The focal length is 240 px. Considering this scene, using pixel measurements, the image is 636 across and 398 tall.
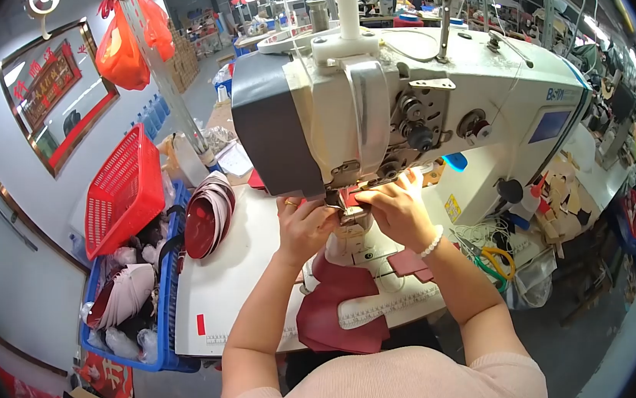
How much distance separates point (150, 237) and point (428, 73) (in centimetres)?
77.0

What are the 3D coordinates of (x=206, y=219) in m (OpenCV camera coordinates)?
(-0.324, 0.061, 0.635)

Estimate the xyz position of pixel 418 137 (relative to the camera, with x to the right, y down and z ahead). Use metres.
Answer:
(0.082, -0.049, 0.174)

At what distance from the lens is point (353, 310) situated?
42.8cm

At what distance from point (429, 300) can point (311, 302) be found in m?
0.240

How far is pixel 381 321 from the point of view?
0.391m

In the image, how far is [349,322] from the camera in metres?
0.413

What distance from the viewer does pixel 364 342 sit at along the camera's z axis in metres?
0.366

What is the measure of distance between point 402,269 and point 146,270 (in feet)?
1.955

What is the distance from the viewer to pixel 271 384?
0.860ft

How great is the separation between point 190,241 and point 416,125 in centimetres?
60.9

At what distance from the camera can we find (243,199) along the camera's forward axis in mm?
671

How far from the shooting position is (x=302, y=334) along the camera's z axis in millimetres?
404

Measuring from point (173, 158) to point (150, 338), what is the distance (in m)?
0.545

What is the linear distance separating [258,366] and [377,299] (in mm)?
261

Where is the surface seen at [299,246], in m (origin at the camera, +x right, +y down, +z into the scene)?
(-0.027, 0.068, 0.336)

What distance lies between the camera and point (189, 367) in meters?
0.420

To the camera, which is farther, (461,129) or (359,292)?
(359,292)

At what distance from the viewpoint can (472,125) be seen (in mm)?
186
